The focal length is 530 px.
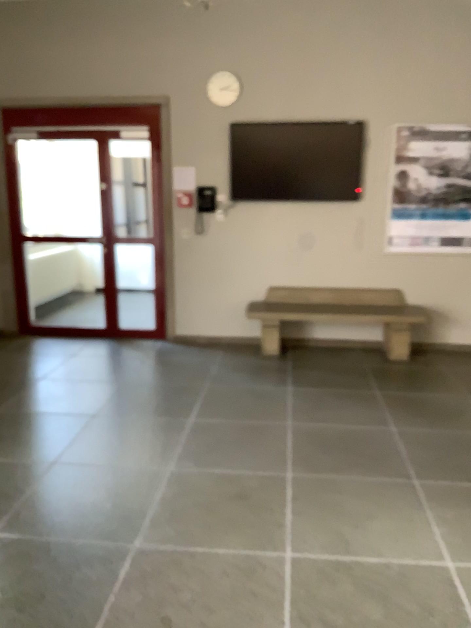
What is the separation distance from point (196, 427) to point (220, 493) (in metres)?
0.81

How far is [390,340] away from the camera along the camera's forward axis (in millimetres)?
4914

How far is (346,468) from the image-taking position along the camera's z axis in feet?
9.86

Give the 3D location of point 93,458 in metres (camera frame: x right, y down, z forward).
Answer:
(-0.83, 0.89, 3.11)

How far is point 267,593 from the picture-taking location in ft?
6.78

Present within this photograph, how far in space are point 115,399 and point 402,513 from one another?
2.25 m

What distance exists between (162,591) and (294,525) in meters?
0.70

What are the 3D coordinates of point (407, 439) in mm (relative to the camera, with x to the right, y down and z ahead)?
(1097, 839, 3355)

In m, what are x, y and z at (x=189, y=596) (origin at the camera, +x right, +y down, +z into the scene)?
(-0.18, 1.13, 2.06)

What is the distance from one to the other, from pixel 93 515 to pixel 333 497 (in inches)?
47.6

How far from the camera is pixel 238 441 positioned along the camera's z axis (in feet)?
10.9

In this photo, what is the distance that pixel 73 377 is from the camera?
4.46 metres

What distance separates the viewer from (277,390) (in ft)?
13.9

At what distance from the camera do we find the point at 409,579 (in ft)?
7.09

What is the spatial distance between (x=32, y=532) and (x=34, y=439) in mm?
976

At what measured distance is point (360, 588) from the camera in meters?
2.10

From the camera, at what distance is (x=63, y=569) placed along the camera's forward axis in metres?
2.22
